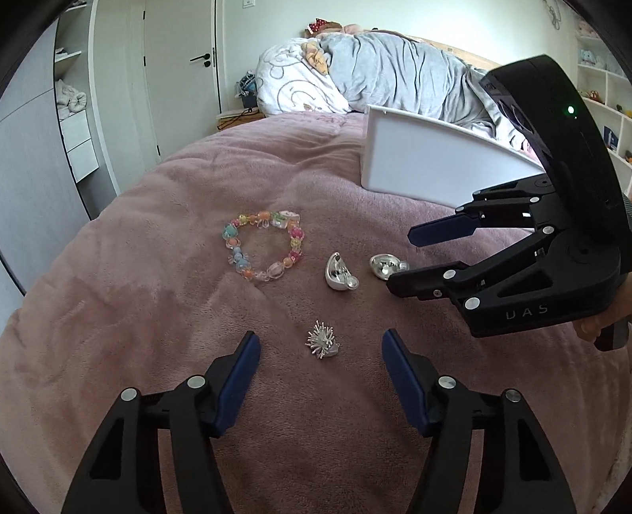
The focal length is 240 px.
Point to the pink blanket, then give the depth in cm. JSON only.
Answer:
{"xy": [156, 277], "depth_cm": 15.0}

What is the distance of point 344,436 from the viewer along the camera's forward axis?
87 millimetres

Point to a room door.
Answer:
(181, 70)

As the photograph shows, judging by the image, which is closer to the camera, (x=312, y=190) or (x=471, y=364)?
(x=471, y=364)

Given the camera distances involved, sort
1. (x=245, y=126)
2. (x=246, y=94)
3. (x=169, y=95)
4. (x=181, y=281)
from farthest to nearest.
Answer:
(x=169, y=95), (x=246, y=94), (x=245, y=126), (x=181, y=281)

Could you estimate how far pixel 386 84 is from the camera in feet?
2.329

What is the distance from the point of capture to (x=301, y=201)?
0.768 feet

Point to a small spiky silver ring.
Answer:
(322, 339)

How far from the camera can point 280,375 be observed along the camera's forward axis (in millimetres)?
109

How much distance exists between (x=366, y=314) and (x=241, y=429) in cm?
9.8

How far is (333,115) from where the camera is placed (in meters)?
0.719

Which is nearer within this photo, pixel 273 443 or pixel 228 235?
pixel 273 443

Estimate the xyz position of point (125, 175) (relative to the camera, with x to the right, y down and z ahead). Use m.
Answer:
(-1.665, -0.753, 1.576)

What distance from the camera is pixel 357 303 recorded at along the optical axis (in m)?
0.152

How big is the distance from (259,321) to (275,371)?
1.29 inches

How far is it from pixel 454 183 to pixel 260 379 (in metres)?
0.275

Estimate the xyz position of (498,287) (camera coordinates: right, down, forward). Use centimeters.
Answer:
(7.9, 1.2, 8.3)

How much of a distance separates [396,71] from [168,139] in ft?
6.422

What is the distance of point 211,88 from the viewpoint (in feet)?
4.462

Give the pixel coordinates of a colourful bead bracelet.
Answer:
(263,251)

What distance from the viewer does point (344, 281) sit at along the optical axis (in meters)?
0.156

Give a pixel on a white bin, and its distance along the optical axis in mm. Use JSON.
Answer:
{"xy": [427, 157], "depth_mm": 231}
